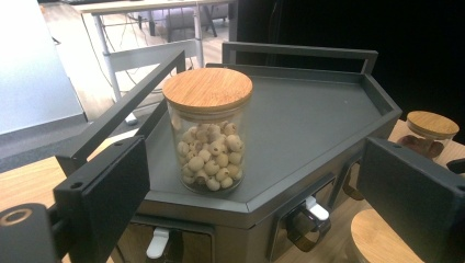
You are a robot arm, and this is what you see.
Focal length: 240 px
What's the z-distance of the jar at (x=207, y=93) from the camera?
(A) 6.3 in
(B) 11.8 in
A
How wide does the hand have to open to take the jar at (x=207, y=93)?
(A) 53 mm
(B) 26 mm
A
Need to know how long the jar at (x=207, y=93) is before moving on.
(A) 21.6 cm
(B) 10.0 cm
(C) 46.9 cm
B
